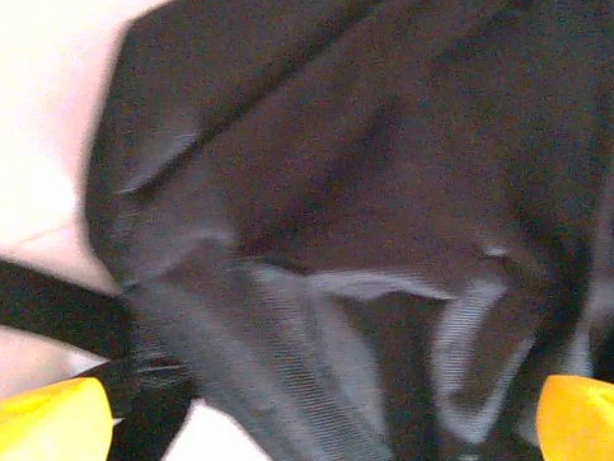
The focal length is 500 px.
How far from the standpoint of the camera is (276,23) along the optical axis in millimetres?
188

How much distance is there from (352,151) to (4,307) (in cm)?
14.8

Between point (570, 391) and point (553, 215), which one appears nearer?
point (570, 391)

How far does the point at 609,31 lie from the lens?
237mm

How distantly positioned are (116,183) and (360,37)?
0.114 meters

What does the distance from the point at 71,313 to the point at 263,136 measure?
0.342 feet

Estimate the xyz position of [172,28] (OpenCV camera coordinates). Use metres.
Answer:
(-0.046, -0.069, 0.169)

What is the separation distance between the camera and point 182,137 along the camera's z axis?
0.159 m

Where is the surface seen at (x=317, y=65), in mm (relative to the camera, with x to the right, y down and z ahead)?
(4, -64, 192)

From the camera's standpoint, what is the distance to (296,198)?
18.4 cm

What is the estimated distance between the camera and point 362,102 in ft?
0.674

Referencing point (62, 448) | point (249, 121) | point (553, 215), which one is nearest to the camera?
point (62, 448)

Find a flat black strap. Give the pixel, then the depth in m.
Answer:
(10, 296), 0.194 m

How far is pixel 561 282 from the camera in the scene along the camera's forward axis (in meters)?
0.203

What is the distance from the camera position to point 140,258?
15.4 centimetres

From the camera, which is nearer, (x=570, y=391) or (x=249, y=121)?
(x=570, y=391)

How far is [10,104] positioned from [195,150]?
0.098 m

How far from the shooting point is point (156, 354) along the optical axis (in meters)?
0.193
